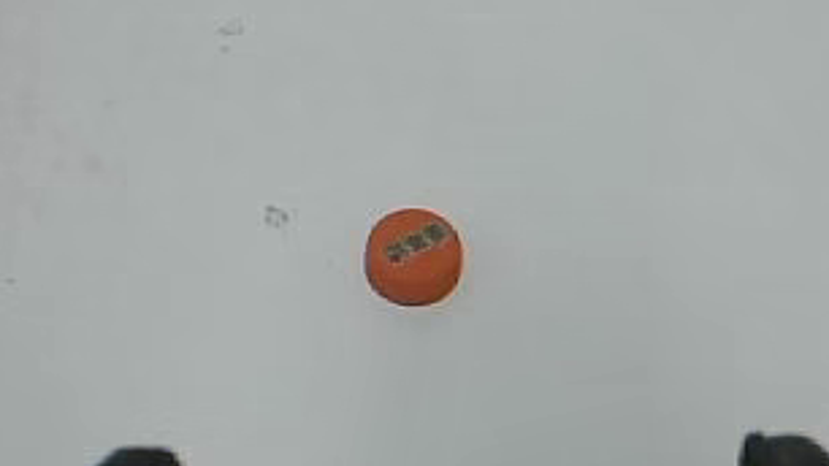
A gripper closing on the cap at (415, 253) needs an opening of about 0.028 metres.
Between the table at (746, 74) and the cap at (415, 253), the one that lies farther from the camera is the table.
The estimated distance from the cap at (415, 253) to the table at (746, 74) is 0.149 metres.
